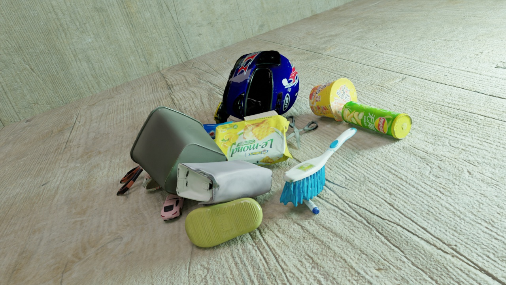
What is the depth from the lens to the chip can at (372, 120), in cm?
107.3
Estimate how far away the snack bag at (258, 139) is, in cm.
110.5
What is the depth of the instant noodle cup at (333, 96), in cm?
122.1
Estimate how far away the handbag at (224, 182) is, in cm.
90.0
